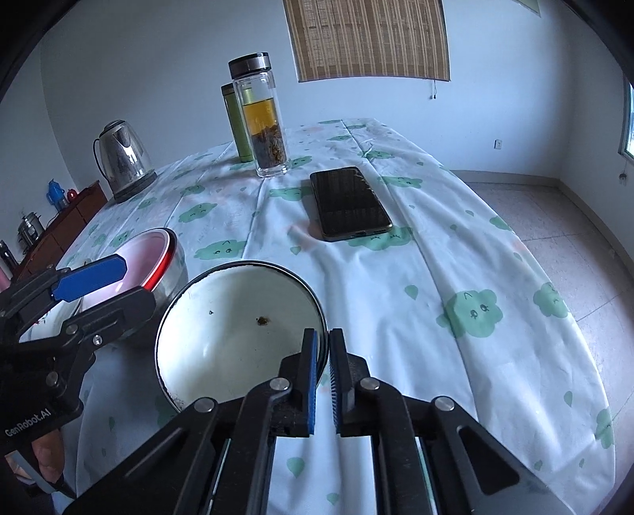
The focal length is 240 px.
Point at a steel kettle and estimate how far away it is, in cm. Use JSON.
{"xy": [128, 172], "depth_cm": 49.9}
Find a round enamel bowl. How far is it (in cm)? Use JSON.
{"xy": [225, 335], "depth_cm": 15.4}
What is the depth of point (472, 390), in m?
0.125
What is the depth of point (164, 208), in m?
0.387
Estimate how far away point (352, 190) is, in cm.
29.9
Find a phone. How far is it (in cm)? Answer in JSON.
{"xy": [351, 211], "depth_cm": 26.8}
